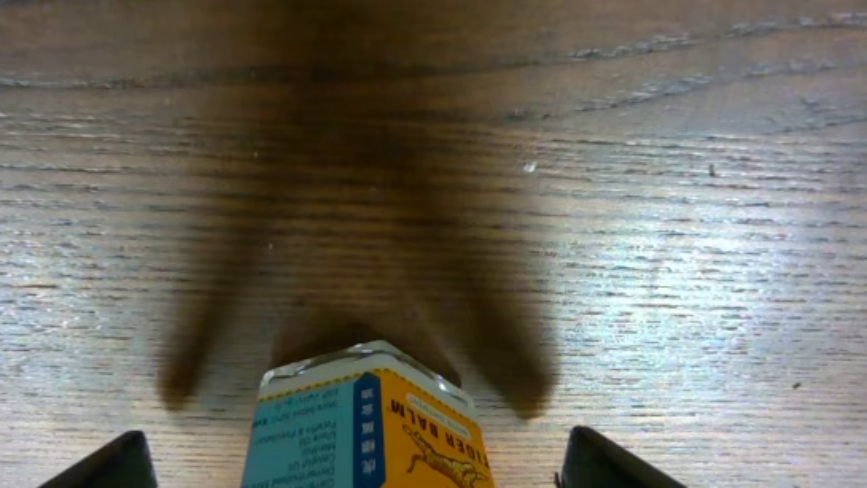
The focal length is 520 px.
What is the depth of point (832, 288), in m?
0.086
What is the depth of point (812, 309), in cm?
8.8
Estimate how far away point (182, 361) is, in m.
0.093
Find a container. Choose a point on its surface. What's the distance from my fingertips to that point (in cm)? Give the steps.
Where the fingertips would meet: pixel (357, 457), depth: about 9.5 cm
Container: pixel (369, 487), depth: about 6.5 cm
Ahead = object depth - fingertip depth = 6.5 - 9.5 = -3.0 cm
Right of the fingertips: about 0.2 cm
Down from the fingertips: about -0.7 cm
Distance = sqrt(ahead^2 + right^2 + down^2) = sqrt((-3.0)^2 + 0.2^2 + (-0.7)^2) = 3.1 cm
